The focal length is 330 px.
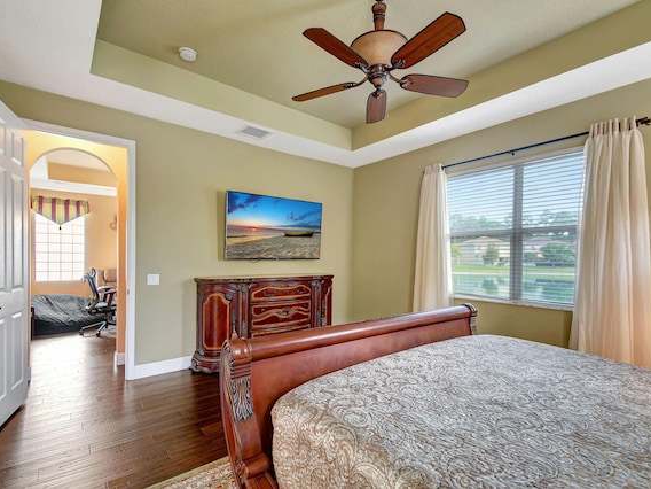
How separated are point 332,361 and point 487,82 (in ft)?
9.62

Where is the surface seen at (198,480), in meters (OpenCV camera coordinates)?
(-0.74, 1.37, 1.93)

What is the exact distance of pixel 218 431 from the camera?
248 centimetres

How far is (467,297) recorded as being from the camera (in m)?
3.90

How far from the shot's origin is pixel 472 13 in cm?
243

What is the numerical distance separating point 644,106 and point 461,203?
5.76 feet

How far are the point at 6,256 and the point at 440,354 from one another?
10.5 feet

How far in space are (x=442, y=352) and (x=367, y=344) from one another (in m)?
0.45

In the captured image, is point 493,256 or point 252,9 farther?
point 493,256

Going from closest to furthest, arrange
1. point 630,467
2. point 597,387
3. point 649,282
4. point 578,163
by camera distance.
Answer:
point 630,467 → point 597,387 → point 649,282 → point 578,163

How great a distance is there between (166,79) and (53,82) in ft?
2.98

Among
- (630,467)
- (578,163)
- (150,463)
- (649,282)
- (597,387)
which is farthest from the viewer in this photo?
(578,163)

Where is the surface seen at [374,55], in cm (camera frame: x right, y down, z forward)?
(33, -129, 226)

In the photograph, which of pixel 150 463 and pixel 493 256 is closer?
pixel 150 463

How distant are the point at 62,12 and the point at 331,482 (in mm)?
2920

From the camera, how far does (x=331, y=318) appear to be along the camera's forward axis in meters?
4.89

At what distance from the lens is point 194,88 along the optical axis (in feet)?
10.7

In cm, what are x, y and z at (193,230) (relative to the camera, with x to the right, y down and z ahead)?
(-155, -17, 387)

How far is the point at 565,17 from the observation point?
2.43m

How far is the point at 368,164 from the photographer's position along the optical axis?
16.9ft

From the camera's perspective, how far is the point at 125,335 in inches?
142

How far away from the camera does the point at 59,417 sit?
2635mm

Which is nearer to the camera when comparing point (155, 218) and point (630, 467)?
point (630, 467)
